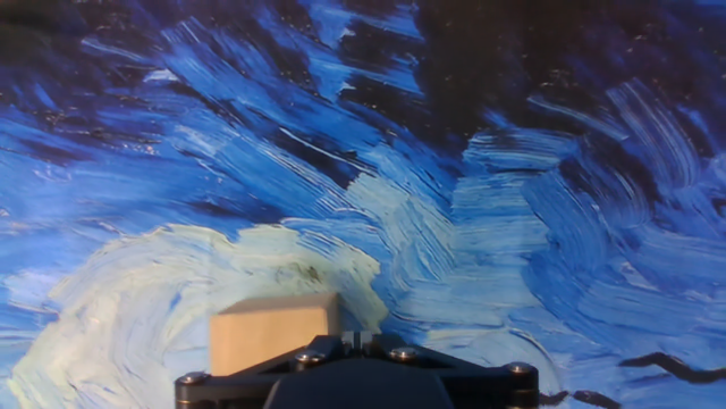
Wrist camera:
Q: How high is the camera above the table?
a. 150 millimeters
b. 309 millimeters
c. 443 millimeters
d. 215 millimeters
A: b.
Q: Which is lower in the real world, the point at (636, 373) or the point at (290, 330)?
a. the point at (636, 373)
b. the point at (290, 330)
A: a.
